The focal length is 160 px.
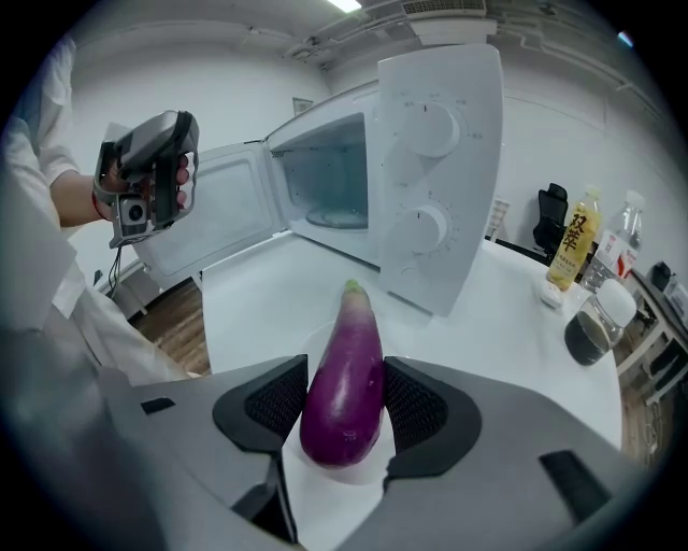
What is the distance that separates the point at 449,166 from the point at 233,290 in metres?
0.34

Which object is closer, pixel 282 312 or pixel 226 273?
pixel 282 312

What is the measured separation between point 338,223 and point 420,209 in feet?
0.74

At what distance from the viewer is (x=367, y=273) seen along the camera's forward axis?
274 millimetres

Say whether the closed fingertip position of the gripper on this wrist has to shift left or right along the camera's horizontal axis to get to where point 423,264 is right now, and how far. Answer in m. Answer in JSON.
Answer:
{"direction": "right", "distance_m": 0.087}

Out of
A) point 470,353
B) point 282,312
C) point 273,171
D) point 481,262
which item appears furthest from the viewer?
point 273,171

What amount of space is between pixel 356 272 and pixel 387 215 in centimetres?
13.5

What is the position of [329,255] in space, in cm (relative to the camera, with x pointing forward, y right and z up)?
(33.0, -3.1, 4.5)

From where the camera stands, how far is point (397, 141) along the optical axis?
0.365 feet

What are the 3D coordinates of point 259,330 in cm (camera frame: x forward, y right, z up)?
(19.5, -11.2, -7.1)

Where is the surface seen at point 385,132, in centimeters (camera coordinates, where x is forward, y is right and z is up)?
(11.5, 3.7, 13.1)

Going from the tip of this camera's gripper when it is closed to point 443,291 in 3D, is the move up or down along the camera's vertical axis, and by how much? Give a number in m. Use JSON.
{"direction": "up", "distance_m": 0.039}

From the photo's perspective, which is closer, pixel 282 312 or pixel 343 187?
pixel 282 312

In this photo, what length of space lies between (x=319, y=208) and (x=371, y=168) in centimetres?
32.7

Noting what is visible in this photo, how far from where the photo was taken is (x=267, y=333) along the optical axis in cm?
19.2

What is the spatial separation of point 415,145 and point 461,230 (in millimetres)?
79

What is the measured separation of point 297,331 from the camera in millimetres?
193

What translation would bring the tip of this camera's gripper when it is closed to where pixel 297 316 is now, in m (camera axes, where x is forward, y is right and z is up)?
(0.104, -0.057, 0.000)

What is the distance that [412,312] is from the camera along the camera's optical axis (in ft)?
0.67

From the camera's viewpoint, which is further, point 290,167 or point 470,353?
point 290,167

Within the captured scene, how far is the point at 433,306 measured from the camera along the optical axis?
16.9 centimetres

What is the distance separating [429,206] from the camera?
121mm

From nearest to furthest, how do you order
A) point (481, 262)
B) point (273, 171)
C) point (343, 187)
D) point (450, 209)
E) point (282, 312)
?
point (450, 209) < point (282, 312) < point (481, 262) < point (273, 171) < point (343, 187)

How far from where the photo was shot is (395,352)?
163 millimetres

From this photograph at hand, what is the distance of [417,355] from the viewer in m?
0.16

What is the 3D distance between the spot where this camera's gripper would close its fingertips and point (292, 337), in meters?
0.10

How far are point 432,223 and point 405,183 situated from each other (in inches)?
1.77
